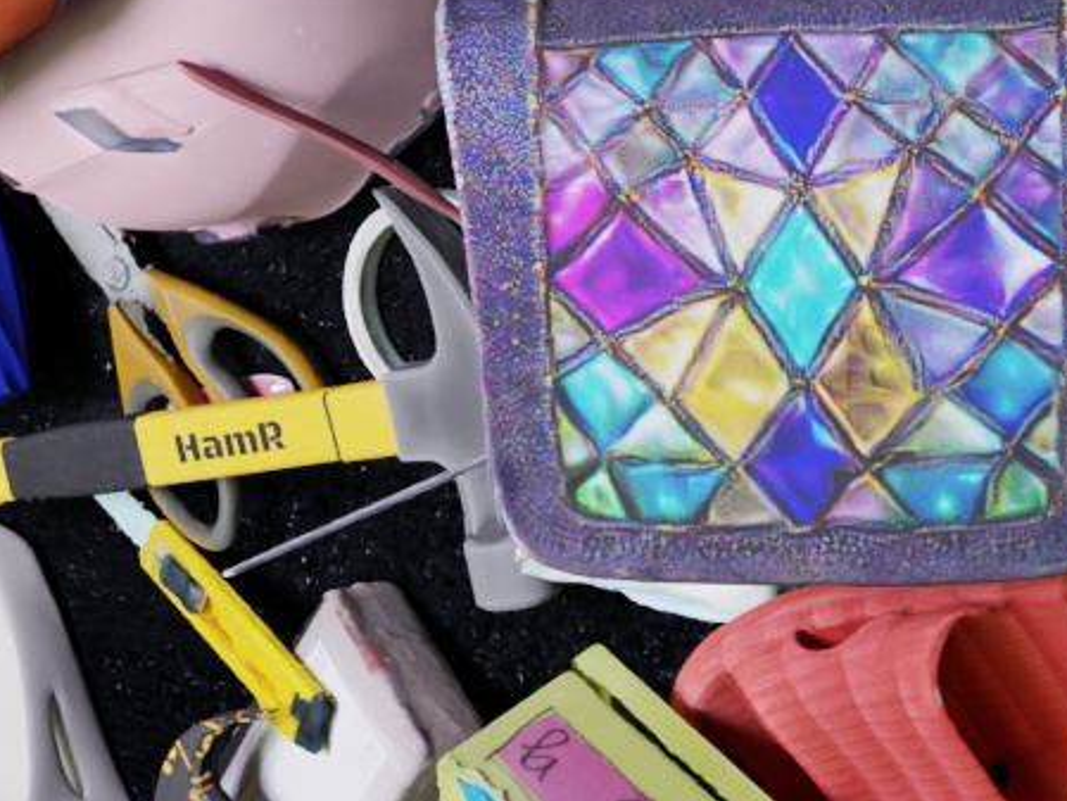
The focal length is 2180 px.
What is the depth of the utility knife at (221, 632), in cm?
96.6
